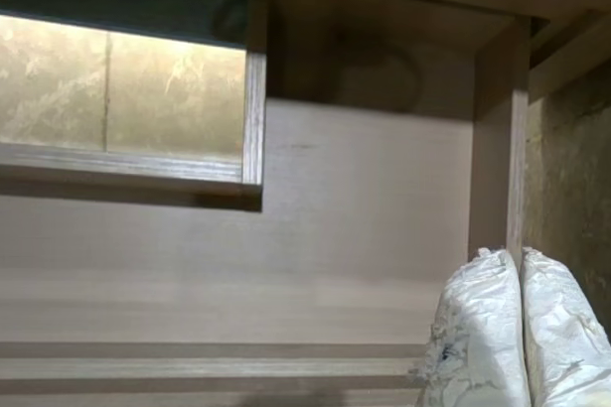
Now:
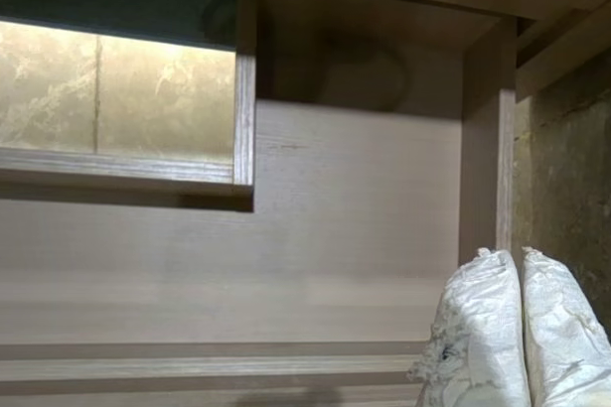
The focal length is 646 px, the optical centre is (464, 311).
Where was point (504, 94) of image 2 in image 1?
[516, 96]
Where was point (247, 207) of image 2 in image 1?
[256, 207]
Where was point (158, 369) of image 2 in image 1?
[164, 369]
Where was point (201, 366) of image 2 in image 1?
[207, 367]
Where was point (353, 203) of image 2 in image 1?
[362, 204]
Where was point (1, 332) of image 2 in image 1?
[7, 329]
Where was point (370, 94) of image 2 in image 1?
[381, 94]
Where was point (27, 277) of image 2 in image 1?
[34, 274]
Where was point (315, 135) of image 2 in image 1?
[325, 135]
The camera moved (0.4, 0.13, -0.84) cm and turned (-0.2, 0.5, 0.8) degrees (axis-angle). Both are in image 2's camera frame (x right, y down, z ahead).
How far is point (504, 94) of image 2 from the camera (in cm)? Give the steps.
Same point in image 1: (516, 96)
Lens distortion: small
With the camera's turn undone = (516, 96) rotated by (0.2, -0.5, -0.8) degrees = (507, 93)
Shift in x = 507 - 504 = 3 px, too small to triangulate
Estimated depth ~ 68.6 cm
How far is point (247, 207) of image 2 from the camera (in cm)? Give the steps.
Same point in image 1: (256, 207)
Lens distortion: small
With the camera's turn undone = (256, 207) rotated by (0.2, -0.5, -0.8) degrees = (248, 207)
Shift in x = 248 - 247 = 1 px, too small to triangulate
Estimated depth ~ 70.9 cm
